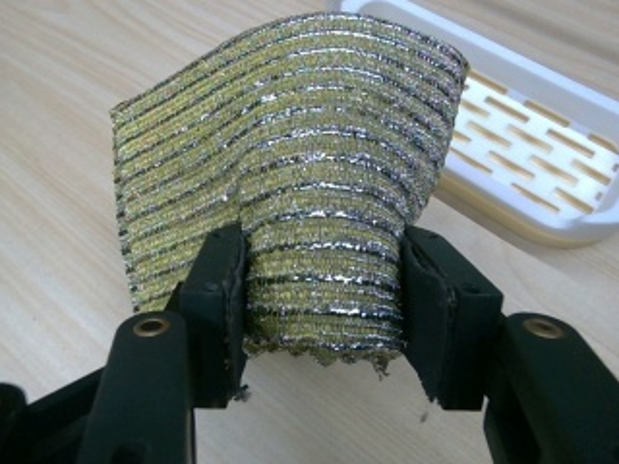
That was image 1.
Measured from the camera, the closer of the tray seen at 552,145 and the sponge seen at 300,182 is the sponge.
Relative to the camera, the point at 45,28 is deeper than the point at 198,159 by fifteen centimetres.
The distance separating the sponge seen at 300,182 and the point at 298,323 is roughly three centimetres.
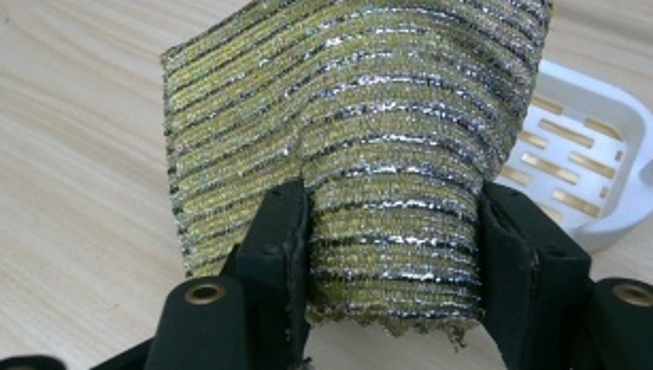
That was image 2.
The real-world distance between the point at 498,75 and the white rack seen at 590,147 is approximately eleven centimetres.
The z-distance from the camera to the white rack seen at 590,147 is eighteen centimetres.
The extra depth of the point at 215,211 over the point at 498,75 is two centimetres.
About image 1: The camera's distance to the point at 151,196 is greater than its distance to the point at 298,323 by four centimetres.
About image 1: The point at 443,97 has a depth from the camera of eleven centimetres.
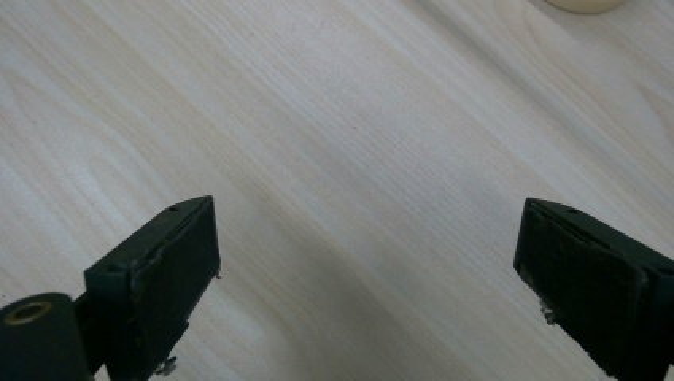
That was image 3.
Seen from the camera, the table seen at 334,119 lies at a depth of fifteen centimetres.
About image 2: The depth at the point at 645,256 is seventeen centimetres.
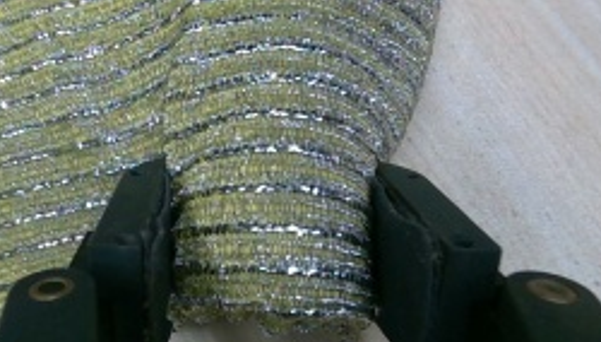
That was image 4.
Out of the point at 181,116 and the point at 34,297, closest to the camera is the point at 34,297.
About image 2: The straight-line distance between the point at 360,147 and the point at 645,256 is fourteen centimetres.
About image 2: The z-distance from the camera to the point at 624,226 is fifteen centimetres.
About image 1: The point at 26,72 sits twenty-five centimetres from the camera.
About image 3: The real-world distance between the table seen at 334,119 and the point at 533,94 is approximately nine centimetres.
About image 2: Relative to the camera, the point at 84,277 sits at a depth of twenty centimetres.
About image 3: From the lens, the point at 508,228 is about fifteen centimetres away.
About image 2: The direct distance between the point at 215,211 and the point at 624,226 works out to thirteen centimetres.
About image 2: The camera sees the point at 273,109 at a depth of eleven centimetres.
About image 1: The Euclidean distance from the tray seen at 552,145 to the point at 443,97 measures thirteen centimetres.
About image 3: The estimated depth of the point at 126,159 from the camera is fourteen centimetres.
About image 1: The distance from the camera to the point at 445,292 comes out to seven centimetres.
